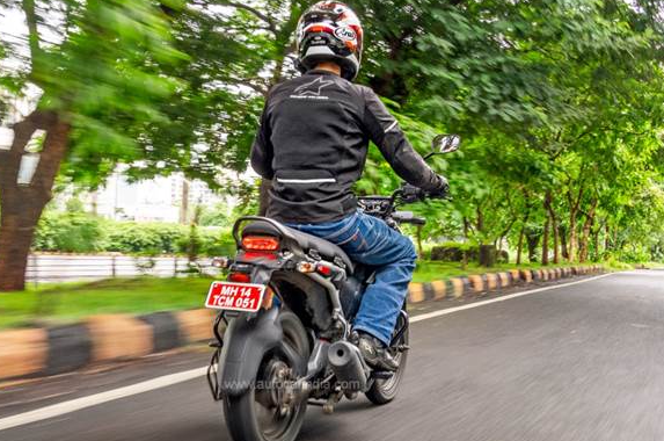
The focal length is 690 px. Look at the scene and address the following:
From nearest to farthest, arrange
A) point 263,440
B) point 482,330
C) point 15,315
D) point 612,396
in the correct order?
1. point 263,440
2. point 612,396
3. point 15,315
4. point 482,330

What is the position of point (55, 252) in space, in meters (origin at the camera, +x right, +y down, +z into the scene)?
(-2.72, 0.31, 6.73)

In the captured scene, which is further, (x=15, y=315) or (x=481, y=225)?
(x=481, y=225)

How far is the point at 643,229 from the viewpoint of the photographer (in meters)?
43.6

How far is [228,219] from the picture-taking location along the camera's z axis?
32.2ft

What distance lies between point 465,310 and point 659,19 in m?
6.31

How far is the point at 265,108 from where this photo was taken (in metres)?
3.53

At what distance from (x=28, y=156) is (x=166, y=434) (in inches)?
168

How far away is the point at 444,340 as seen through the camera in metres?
6.25

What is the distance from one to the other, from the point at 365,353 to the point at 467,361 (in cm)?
210

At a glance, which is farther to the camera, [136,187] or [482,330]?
[136,187]

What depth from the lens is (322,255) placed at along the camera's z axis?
10.5 feet

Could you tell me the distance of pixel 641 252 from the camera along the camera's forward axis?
51261 mm

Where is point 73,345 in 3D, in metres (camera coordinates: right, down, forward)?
(-1.76, 0.85, 4.67)

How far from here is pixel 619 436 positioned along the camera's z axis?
3.46 meters

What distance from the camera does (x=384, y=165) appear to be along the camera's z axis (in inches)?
318

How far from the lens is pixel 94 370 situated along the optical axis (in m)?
4.60

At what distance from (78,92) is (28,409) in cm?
181

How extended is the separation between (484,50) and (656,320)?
3.86 metres

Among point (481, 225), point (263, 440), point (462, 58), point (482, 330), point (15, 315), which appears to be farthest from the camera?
point (481, 225)

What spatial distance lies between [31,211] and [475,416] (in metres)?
4.57

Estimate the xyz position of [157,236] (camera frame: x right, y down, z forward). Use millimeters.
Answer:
(-2692, 241, 10599)

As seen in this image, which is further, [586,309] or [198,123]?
[586,309]
